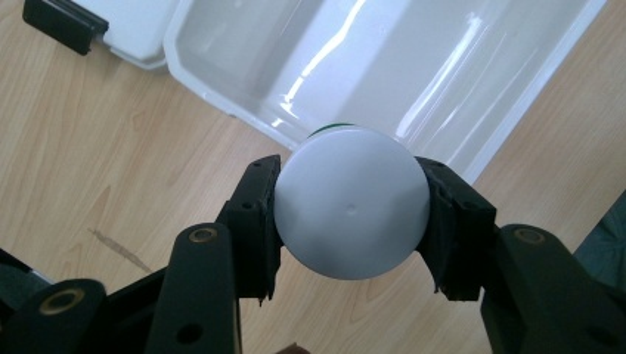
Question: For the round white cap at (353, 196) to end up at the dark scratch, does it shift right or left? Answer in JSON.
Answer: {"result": "left"}

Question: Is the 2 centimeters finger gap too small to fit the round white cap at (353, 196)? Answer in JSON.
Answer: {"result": true}

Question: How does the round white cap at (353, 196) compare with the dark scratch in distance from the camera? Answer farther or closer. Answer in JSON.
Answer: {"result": "closer"}

